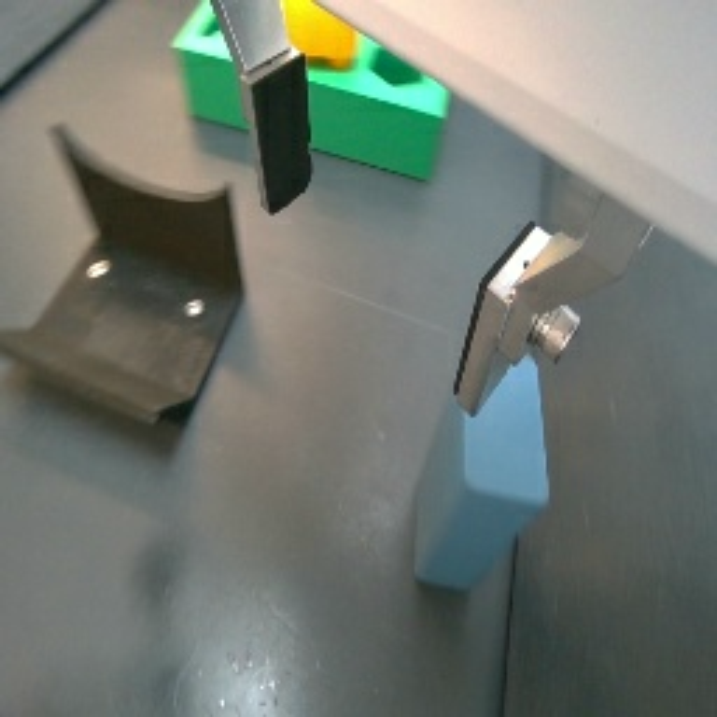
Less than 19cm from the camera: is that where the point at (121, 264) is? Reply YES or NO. NO
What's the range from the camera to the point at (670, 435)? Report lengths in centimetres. I'd say 21cm.
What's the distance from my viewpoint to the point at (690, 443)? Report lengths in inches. Estimated at 8in.
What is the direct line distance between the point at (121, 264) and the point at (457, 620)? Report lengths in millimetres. My estimate is 284mm.
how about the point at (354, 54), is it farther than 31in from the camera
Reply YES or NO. NO
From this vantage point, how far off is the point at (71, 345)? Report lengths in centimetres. I'd estimate 28cm.
